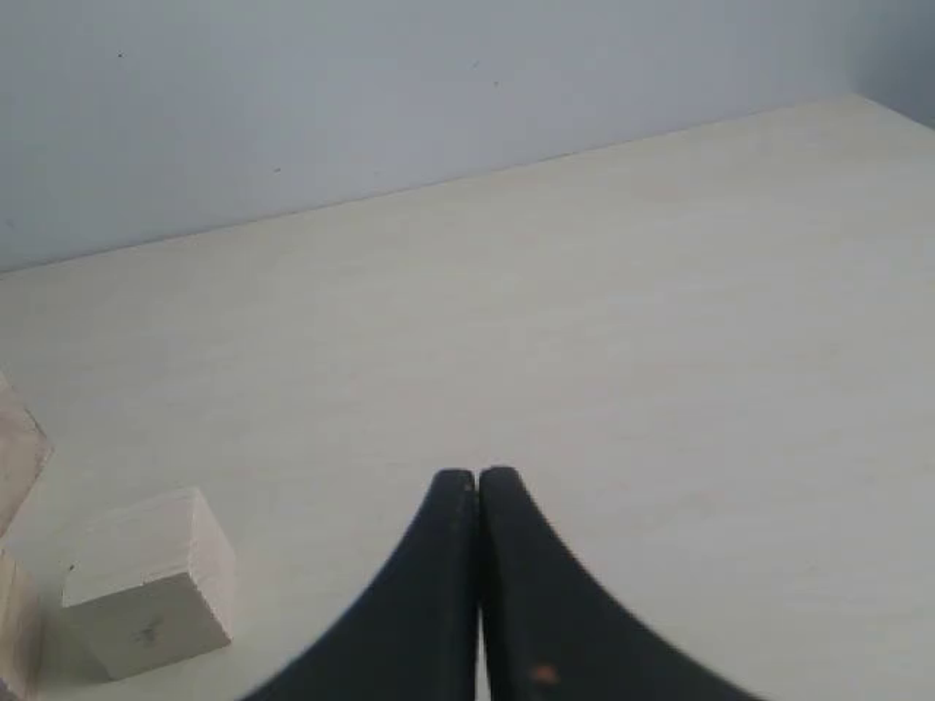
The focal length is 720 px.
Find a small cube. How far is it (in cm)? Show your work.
Pixel: (154, 581)
Edges: (119, 508), (170, 663)
Span in the image = √((170 - 119)² + (663 - 508)²) = 163 px
Real span ≈ 6.7 cm
Depth = focal length · real span / span in the image = 720 · 6.7 / 163 = 29.6 cm
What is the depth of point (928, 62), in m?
0.687
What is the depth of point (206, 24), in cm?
58.5
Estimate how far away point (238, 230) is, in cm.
65.0
